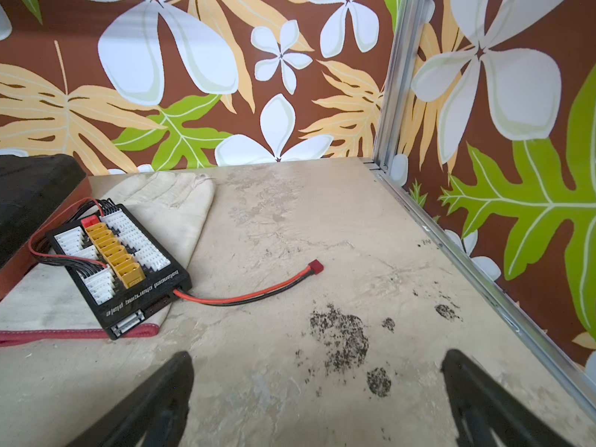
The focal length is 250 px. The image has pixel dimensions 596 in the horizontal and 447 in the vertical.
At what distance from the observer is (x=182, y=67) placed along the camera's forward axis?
1.302ft

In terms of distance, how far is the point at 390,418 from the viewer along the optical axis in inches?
6.64

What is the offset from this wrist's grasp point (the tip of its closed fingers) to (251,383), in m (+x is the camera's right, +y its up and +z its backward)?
(-0.039, -0.060, -0.093)

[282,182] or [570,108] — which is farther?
[282,182]

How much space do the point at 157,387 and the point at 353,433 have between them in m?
0.140

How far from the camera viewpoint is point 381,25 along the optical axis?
411 millimetres

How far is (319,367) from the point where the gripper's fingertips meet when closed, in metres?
0.115

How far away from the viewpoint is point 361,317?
8.92 inches

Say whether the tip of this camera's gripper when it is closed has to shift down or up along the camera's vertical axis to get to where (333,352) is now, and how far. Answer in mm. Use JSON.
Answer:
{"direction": "down", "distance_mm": 48}

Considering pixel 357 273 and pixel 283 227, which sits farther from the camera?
pixel 283 227

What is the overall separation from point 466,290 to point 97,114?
21.76 inches

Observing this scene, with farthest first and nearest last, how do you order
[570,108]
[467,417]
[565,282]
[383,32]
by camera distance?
[383,32]
[565,282]
[570,108]
[467,417]

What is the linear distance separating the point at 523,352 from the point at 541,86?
0.775 ft

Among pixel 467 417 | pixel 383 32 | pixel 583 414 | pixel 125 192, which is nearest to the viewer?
pixel 467 417

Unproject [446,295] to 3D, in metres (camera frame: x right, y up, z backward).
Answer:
(0.151, -0.068, -0.243)

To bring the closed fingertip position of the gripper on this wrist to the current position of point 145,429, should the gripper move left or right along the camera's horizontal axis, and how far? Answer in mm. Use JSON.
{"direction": "left", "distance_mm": 50}

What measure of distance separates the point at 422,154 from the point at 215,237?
0.364 m

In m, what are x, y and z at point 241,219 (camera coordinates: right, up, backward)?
(-0.071, 0.005, -0.336)

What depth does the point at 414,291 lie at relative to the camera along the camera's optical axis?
247 mm

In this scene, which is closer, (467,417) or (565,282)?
(467,417)

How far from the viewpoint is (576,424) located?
0.527ft

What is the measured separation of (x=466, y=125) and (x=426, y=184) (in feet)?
0.386

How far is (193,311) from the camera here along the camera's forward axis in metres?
0.233

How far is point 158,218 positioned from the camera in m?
0.310

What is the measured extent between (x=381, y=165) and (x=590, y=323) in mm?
380

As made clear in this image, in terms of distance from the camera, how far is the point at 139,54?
380 millimetres

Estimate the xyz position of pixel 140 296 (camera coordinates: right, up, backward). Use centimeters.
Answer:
(-12.7, -5.5, -21.6)
